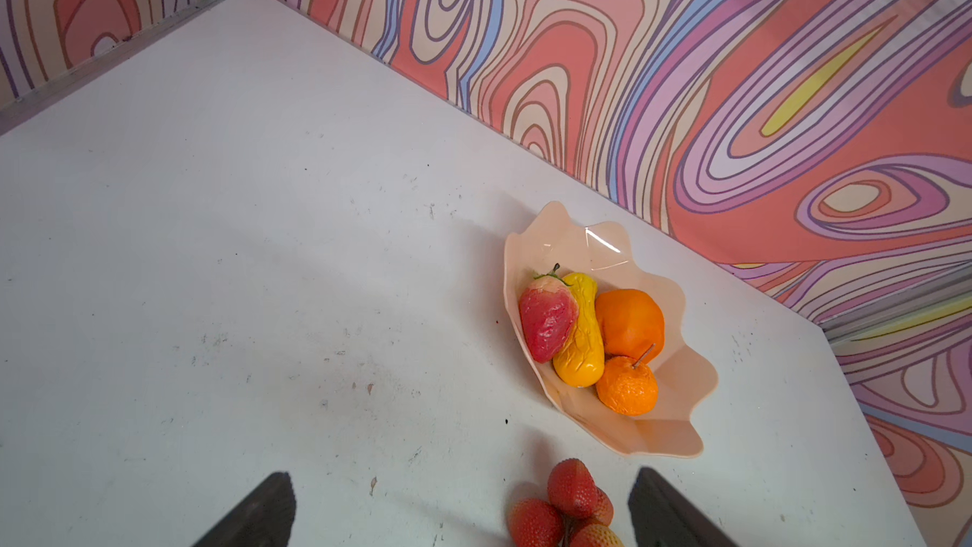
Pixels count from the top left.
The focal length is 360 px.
### Would pushing the yellow gourd toward the gripper mean moving it leftward in the camera's view?
yes

### If the gripper and the yellow gourd were listed in the camera's left-to-right order, would the yellow gourd come last?
yes

